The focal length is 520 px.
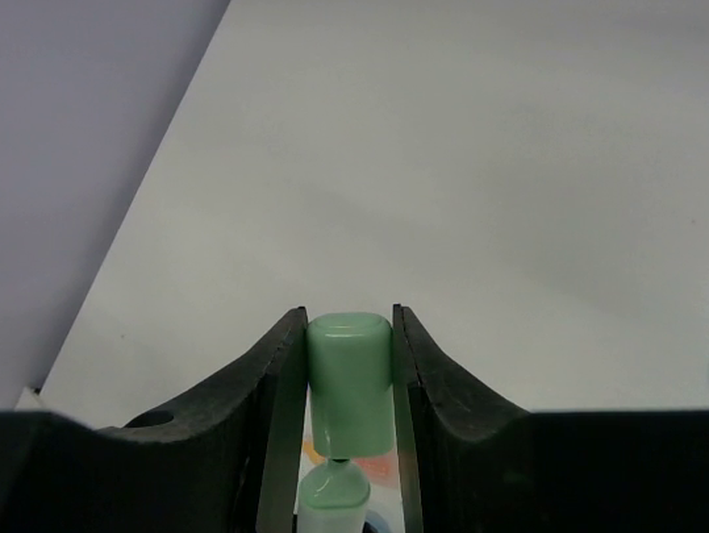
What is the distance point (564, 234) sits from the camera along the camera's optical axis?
13.08 inches

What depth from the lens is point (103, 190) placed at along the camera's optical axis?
2.033ft

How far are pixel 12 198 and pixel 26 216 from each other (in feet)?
0.082

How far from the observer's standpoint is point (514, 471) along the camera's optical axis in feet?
0.117

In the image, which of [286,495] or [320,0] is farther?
[320,0]

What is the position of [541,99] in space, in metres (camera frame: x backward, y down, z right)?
(-0.365, -0.120, 0.134)

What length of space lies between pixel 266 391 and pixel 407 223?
32.2 centimetres

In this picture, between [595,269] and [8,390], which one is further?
[8,390]

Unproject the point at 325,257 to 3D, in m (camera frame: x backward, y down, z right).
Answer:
(-0.438, -0.008, -0.024)

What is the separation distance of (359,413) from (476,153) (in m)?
0.284

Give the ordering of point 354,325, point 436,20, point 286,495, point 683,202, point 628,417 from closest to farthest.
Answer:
point 628,417, point 286,495, point 354,325, point 683,202, point 436,20

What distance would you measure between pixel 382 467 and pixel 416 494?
0.302 meters

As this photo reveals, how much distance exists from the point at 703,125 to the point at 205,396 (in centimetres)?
33.6

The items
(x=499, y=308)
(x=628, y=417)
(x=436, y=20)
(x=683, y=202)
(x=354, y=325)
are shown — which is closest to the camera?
(x=628, y=417)

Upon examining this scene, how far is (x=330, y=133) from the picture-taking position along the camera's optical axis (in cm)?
47.2

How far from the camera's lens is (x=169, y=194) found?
58.6 centimetres

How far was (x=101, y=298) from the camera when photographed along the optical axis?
607mm

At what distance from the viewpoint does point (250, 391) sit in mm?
87

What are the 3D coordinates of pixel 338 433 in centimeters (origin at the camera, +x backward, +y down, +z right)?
(-14.7, 4.7, -0.4)

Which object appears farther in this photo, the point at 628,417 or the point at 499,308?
the point at 499,308

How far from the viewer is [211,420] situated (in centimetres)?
7.4

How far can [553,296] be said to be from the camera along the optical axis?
0.327m

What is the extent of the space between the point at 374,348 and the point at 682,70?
30.7 centimetres
